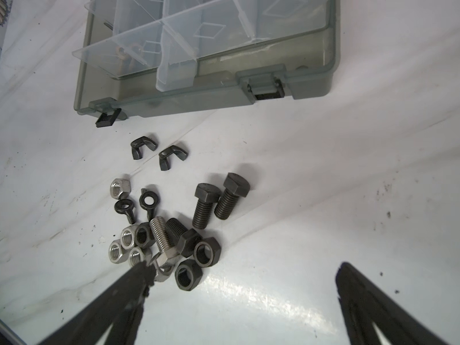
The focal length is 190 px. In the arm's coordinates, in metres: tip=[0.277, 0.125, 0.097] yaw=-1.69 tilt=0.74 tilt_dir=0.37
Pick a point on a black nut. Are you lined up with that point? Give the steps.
Black nut: pixel (189, 271)
Going straight down, the gripper lands at: (277, 239)
Error right in the picture ≈ -0.085 m
Error up in the picture ≈ -0.031 m
Picture right, in the arm's axes = (cos(yaw), sin(yaw)) = (cos(-1.69), sin(-1.69)) = (-0.119, -0.993)
Picture up, in the arm's axes = (-sin(yaw), cos(yaw)) = (0.993, -0.119)
Move = error right · picture right + error up · picture up = -0.085 · (-0.119, -0.993) + (-0.031) · (0.993, -0.119) = (-0.021, 0.088) m
Goal = tip + move = (0.277, 0.125) + (-0.021, 0.088) = (0.256, 0.213) m
Length of the move = √((-0.021)² + 0.088²) = 0.090 m
Lined up (within 0.02 m)? 0.090 ≥ 0.02, so no
